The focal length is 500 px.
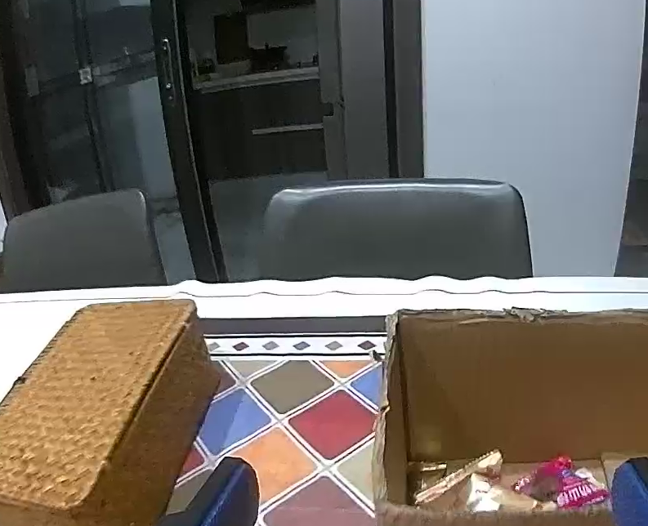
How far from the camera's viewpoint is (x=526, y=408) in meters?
0.319

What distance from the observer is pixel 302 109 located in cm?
324.1

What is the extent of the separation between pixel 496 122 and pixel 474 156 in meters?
0.111

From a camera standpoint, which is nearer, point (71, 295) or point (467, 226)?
point (467, 226)

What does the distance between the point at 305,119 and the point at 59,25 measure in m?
2.008

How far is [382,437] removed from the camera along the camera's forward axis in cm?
21.6

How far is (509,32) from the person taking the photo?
3.679ft

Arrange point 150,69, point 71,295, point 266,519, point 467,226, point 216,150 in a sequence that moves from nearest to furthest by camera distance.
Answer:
point 266,519 → point 467,226 → point 71,295 → point 150,69 → point 216,150

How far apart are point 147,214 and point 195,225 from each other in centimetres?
82.8

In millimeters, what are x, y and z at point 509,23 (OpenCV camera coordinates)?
(431, -623, 1109)

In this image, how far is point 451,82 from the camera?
1.215 metres

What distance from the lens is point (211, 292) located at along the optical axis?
2.271ft

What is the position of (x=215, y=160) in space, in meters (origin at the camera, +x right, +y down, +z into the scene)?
(-0.792, -0.733, 3.499)

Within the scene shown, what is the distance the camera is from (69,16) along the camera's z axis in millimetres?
1408

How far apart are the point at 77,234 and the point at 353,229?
0.520 m

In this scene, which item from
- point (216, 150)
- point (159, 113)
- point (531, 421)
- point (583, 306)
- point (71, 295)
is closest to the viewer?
point (531, 421)

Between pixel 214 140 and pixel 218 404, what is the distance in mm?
3200

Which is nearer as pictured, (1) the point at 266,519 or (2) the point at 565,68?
(1) the point at 266,519

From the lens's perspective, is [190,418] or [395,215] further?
[395,215]

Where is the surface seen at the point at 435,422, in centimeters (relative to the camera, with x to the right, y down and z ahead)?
(7.8, 11.4, 34.0)

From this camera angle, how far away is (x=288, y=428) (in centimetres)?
43.7

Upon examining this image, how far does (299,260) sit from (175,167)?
1028mm

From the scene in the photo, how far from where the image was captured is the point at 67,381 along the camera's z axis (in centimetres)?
39.3
